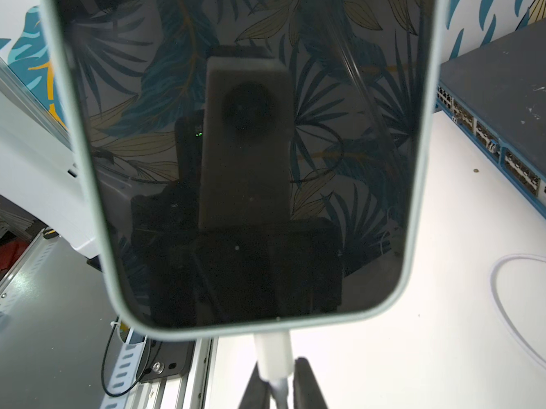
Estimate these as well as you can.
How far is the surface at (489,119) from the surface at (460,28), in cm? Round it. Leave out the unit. 22
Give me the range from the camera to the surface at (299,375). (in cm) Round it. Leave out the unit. 8
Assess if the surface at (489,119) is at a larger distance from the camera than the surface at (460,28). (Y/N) N
